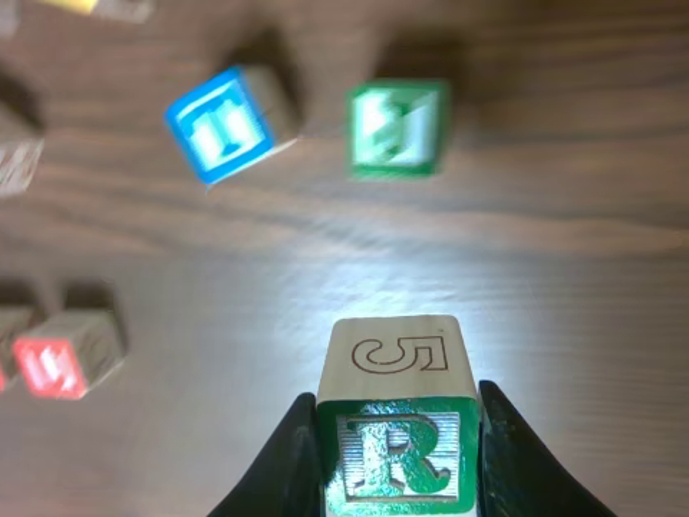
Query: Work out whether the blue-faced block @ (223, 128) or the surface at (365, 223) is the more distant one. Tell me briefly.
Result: Looks like the surface at (365, 223).
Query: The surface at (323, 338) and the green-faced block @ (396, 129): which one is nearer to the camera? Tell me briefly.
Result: Looks like the green-faced block @ (396, 129).
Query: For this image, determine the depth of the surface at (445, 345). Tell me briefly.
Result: 3.8 inches from the camera.
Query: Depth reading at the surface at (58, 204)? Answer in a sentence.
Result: Its depth is about 9.2 inches.
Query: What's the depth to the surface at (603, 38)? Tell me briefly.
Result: Roughly 6.0 inches from the viewpoint.
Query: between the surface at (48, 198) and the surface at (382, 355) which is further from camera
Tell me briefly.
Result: The surface at (48, 198), I'd say.
